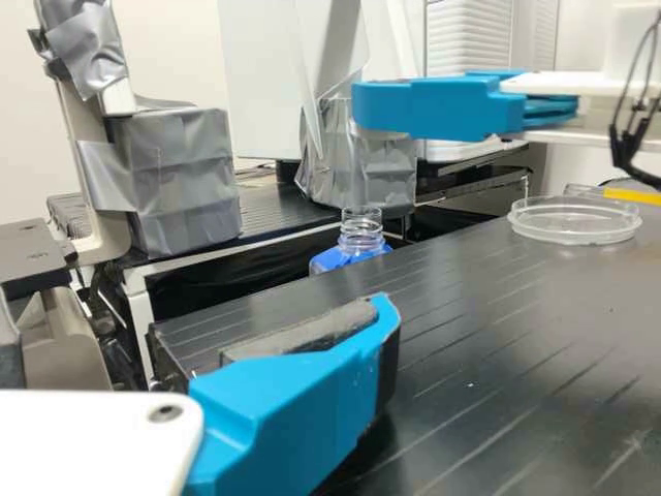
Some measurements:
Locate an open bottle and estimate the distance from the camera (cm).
x=363, y=243, 37 cm
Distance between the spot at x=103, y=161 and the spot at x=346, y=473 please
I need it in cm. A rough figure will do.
roughly 29 cm
